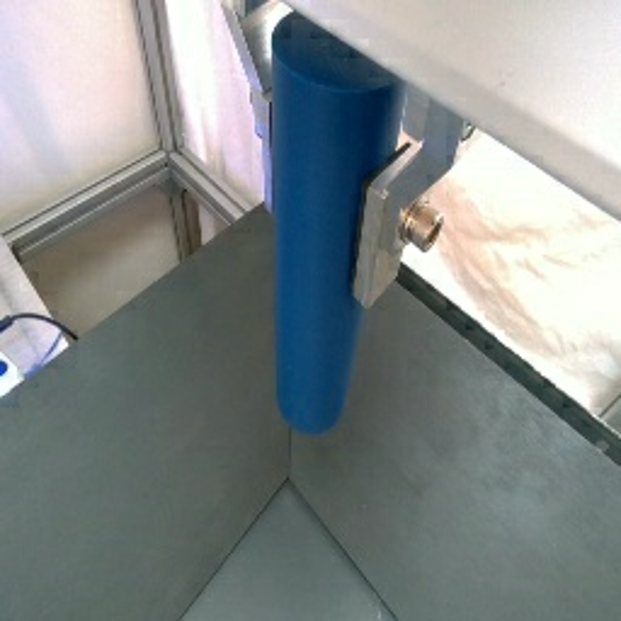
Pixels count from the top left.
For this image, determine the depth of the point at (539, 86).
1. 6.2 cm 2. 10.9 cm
1.
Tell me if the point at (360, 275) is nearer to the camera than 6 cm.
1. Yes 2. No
2.
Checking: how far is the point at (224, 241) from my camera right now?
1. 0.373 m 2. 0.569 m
1.
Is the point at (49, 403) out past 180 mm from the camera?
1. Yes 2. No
1.
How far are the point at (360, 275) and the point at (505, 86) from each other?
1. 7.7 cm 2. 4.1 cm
1.
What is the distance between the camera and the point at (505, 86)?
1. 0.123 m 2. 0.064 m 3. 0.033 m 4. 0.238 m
2.
